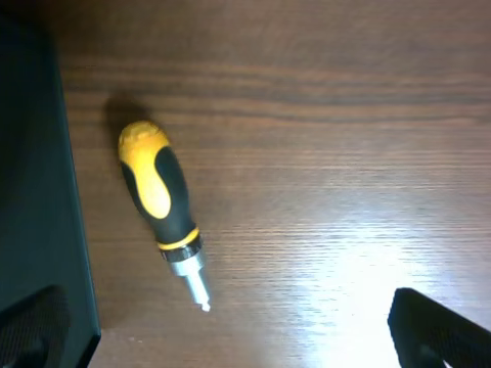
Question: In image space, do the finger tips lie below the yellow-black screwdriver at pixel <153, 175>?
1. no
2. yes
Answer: 2

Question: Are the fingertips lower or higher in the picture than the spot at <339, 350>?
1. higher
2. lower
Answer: 1

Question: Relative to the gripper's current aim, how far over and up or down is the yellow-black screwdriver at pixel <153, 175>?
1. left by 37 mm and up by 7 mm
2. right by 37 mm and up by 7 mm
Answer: 1

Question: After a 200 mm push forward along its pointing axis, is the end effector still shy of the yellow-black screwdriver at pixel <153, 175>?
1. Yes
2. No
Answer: 2

